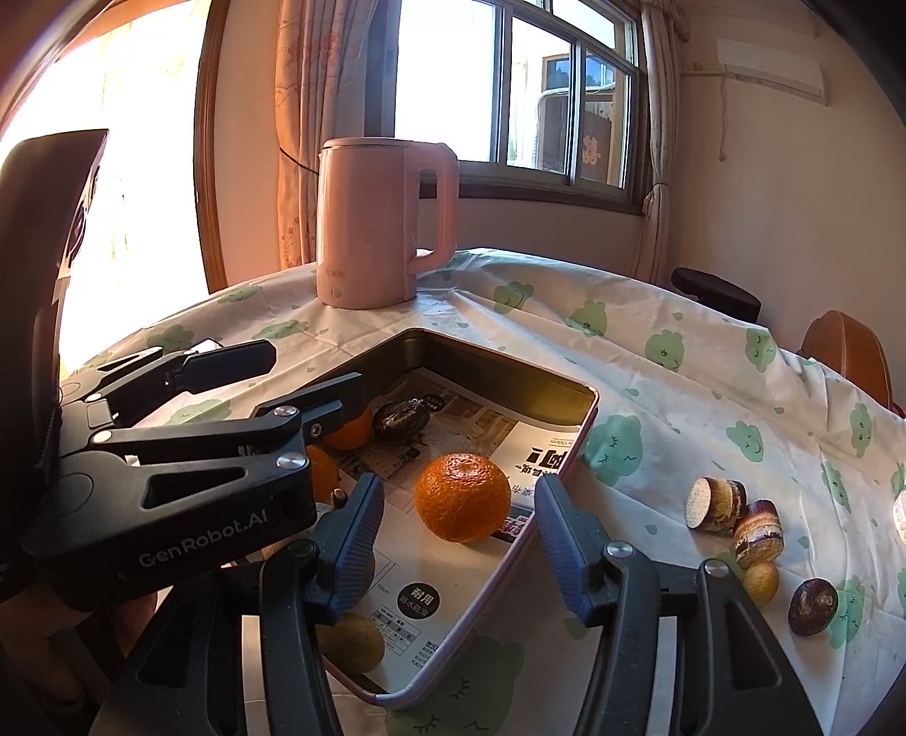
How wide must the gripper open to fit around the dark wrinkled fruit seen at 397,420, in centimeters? Close to 3.5cm.
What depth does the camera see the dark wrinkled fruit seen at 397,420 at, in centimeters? 19.8cm, roughly.
